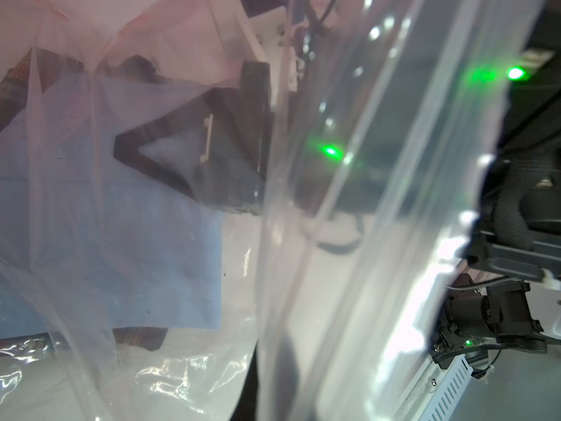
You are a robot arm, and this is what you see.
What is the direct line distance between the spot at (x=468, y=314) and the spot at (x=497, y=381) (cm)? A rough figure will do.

18 cm

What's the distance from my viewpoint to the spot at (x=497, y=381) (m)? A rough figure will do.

0.47 m

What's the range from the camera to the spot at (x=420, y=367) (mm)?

408 mm

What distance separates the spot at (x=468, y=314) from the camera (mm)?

409 mm

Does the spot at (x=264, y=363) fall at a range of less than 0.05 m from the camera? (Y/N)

N

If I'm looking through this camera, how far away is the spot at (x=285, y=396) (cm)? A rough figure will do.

6 cm

